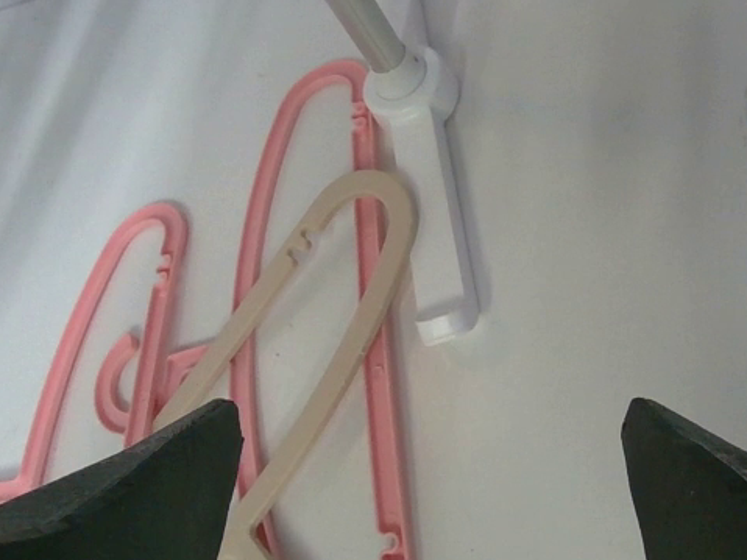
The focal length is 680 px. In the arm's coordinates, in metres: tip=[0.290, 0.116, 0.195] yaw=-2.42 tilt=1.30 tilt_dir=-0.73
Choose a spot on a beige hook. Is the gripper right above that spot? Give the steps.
Beige hook: at (357, 184)
Going straight down, the gripper lands at: (591, 510)
Offset right in the picture: about -0.126 m
Offset up in the picture: about 0.205 m
Picture right, in the arm's axes = (cos(yaw), sin(yaw)) = (cos(-2.42), sin(-2.42)) = (-0.751, -0.661)
Picture up, in the arm's axes = (-sin(yaw), cos(yaw)) = (0.661, -0.751)
Move = offset right * picture right + offset up * picture up = -0.126 * (-0.751, -0.661) + 0.205 * (0.661, -0.751) = (0.230, -0.071) m
Goal = tip + move = (0.290, 0.116) + (0.230, -0.071) = (0.520, 0.045) m
Distance to move = sqrt(0.230^2 + (-0.071)^2) = 0.241 m
Lined up (within 0.02 m)? 0.241 >= 0.02, so no
